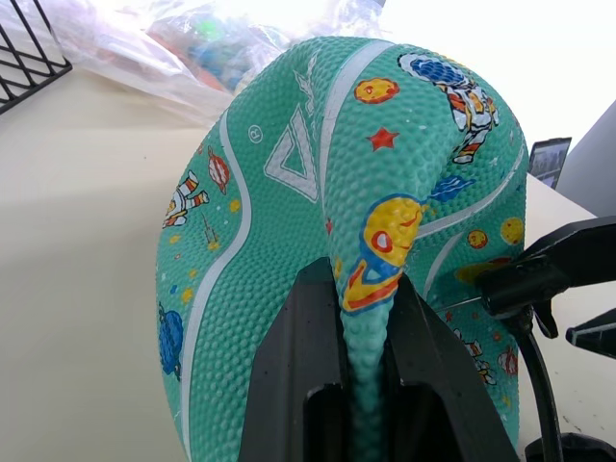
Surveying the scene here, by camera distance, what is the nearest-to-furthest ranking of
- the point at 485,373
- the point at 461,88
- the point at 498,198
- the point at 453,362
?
the point at 453,362 < the point at 461,88 < the point at 498,198 < the point at 485,373

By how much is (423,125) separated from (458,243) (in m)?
0.069

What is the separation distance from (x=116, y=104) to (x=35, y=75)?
73 mm

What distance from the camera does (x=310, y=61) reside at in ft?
0.334

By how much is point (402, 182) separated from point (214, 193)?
0.091 m

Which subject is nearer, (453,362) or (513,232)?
(453,362)

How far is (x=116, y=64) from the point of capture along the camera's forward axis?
1.137ft

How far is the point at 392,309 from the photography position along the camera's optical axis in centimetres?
6.6

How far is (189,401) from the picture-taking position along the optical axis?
9.7 cm

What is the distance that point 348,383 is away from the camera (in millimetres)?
59

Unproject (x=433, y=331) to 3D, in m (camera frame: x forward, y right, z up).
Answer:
(0.063, 0.021, -0.016)

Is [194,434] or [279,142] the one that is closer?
[194,434]

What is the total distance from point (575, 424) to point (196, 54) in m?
0.470

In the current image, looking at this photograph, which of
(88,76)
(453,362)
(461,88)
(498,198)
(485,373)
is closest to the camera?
(453,362)

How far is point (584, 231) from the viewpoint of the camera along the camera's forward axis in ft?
0.444

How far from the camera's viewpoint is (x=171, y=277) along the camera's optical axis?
0.425ft

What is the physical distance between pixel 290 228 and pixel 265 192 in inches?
0.65

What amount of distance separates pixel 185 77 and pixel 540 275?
0.349m

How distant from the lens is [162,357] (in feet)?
0.386

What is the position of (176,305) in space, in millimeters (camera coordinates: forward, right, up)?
(117, -39, -22)

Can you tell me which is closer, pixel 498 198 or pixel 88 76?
pixel 498 198

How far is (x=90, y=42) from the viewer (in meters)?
0.355

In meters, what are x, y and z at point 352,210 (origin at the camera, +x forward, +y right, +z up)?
(0.066, 0.008, 0.004)
